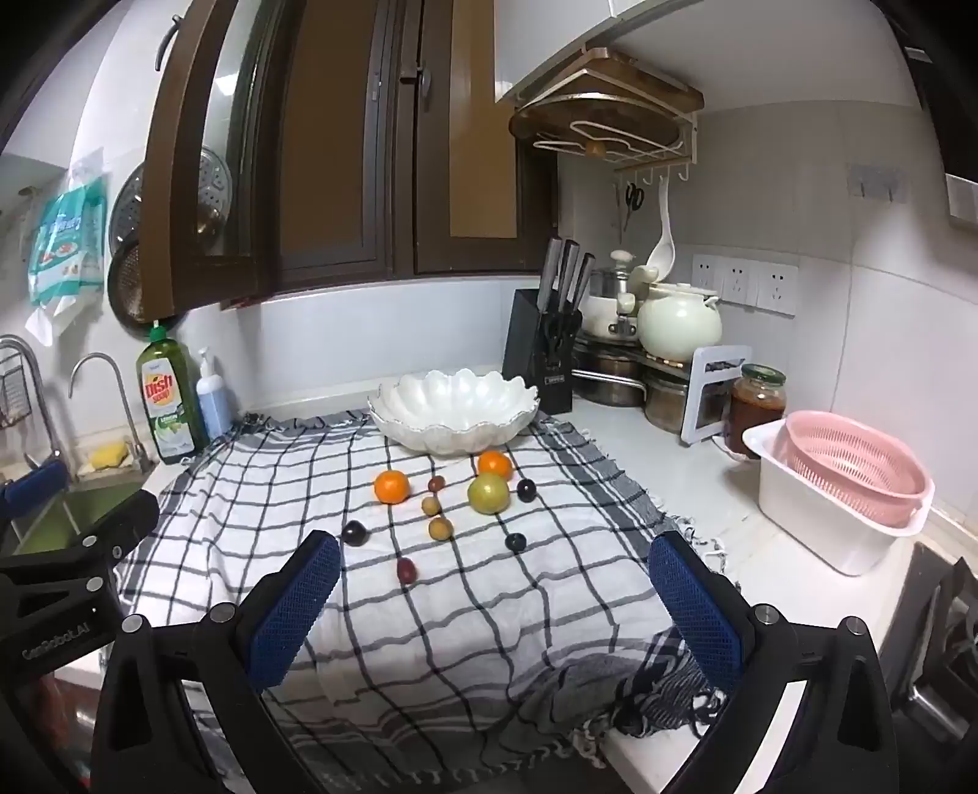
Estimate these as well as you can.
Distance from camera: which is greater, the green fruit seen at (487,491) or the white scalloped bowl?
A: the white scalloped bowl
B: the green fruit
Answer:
A
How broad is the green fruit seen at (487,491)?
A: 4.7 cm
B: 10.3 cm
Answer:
A
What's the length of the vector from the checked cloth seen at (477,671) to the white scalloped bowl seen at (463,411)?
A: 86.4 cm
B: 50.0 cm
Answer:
B
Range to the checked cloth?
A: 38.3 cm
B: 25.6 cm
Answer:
B
